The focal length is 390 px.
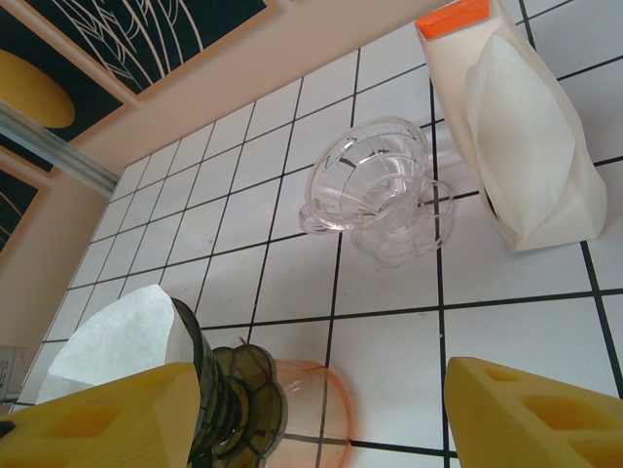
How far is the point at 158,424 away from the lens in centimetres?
7.1

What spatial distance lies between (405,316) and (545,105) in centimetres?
17.7

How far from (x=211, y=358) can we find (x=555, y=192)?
0.240 metres

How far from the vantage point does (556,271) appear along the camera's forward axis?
0.864ft

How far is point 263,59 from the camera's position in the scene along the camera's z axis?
588 millimetres

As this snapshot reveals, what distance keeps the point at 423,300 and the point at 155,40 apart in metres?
0.556

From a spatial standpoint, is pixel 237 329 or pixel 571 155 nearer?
pixel 571 155

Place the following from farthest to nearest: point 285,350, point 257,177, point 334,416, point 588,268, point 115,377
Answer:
point 257,177 > point 285,350 > point 334,416 > point 588,268 > point 115,377

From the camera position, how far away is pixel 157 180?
733mm

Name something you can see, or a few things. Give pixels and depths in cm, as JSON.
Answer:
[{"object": "dripper", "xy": [238, 395], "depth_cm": 24.7}, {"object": "paper filter", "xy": [118, 336], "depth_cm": 21.9}]

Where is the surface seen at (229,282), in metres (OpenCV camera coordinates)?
(-0.098, 0.053, 0.460)

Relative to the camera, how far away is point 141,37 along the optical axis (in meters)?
0.585

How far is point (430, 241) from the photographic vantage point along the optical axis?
1.080 ft

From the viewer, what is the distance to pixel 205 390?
19.0 centimetres

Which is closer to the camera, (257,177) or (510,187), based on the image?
(510,187)

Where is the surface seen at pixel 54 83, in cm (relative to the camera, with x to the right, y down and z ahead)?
(-46.2, -27.8, 68.6)

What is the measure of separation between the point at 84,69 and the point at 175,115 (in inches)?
6.32

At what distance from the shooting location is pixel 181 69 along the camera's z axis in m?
0.625
